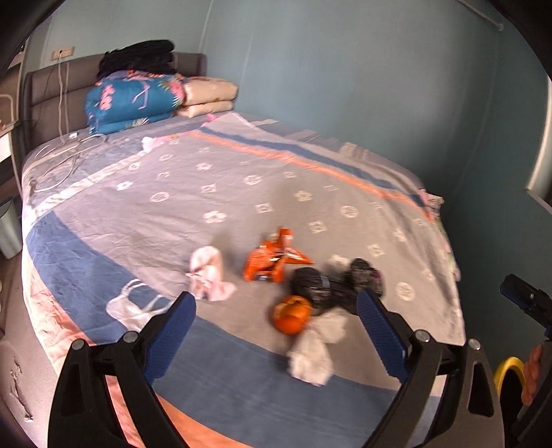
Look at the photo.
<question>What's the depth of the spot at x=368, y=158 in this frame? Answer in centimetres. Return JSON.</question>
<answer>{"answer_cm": 122.2}</answer>
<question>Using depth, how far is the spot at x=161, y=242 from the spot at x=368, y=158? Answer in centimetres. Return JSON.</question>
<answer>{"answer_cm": 129.4}</answer>
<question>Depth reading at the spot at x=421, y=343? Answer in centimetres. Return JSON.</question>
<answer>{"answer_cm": 6.0}</answer>
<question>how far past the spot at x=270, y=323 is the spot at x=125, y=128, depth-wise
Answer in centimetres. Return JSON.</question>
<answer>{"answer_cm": 64.8}</answer>
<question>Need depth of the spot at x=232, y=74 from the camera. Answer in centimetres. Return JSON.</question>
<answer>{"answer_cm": 160.1}</answer>
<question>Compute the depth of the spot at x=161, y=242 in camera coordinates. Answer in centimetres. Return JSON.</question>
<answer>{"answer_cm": 35.7}</answer>
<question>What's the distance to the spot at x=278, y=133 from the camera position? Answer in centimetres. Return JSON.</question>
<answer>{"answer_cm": 122.7}</answer>
